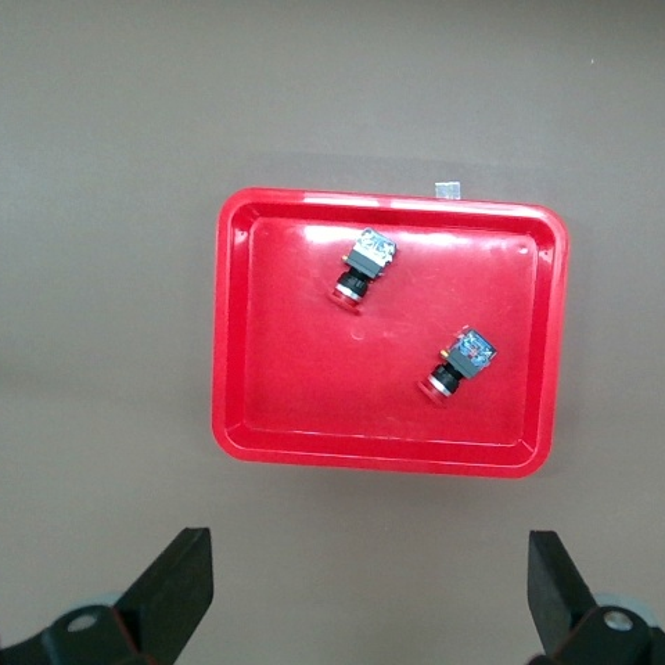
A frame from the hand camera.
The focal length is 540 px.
For the red tray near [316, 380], what's the left/right correction for the gripper?
8.1 cm left
How far does the red tray lie from the point of view of this shot?
54.7 cm
